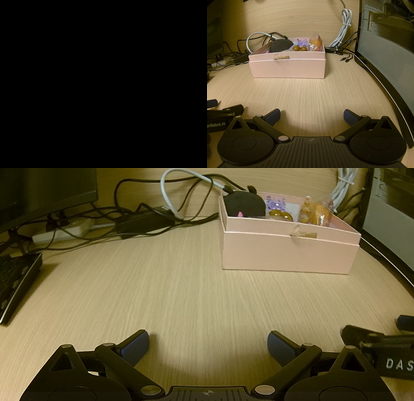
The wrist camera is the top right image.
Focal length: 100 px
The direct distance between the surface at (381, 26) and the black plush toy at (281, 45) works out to 347 mm.
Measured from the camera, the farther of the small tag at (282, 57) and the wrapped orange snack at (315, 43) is the wrapped orange snack.
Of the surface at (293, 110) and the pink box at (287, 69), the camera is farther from the pink box at (287, 69).
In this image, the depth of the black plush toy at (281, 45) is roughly 303 mm.
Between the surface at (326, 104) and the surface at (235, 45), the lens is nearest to the surface at (326, 104).
